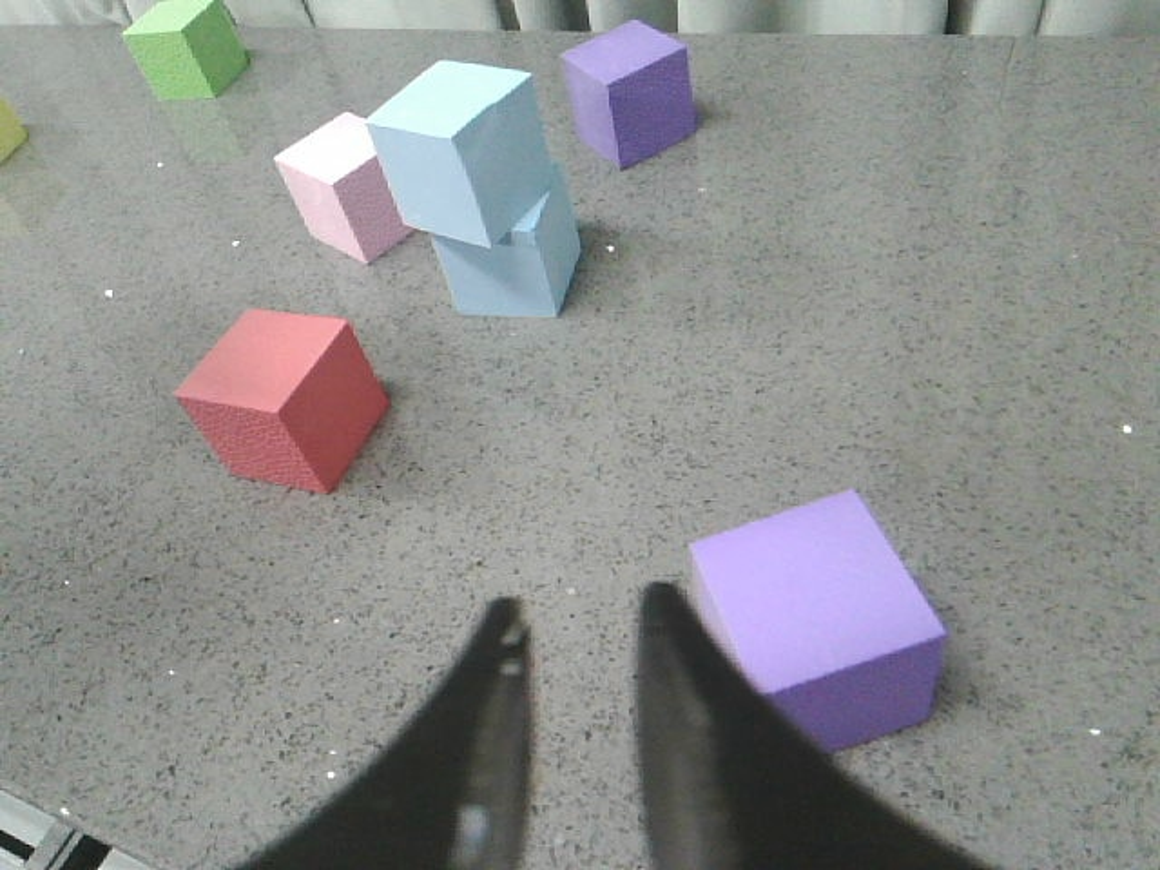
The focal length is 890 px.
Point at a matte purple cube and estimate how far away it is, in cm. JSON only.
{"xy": [807, 597], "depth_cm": 28.5}
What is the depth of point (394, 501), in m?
0.425
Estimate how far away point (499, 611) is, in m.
0.106
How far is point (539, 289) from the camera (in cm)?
48.0
